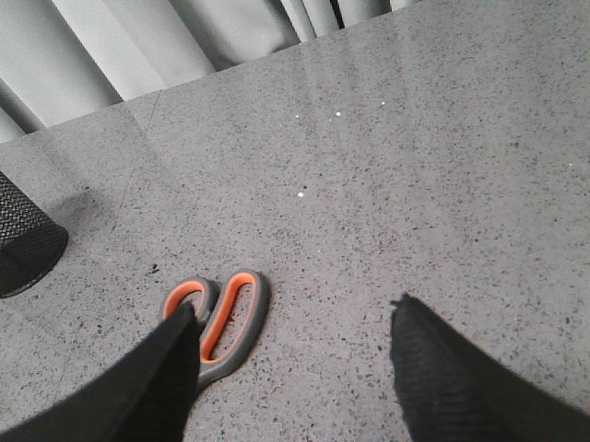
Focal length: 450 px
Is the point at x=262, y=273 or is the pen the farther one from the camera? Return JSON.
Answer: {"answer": null}
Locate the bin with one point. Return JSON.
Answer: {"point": [23, 245]}
